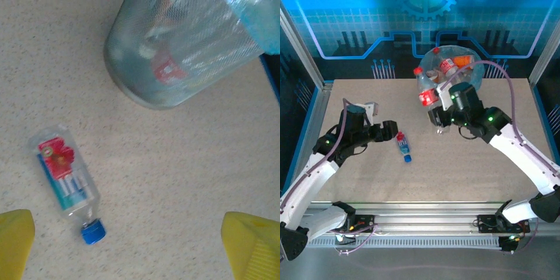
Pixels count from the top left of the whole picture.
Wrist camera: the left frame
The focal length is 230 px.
Q: Align with the blue-capped bottle at pixel (66, 181): left or right?
A: left
Q: Question for the scene: gripper goes 30 cm ahead in its facing direction — is the blue-capped bottle at pixel (66, 181) still beyond it?
A: no
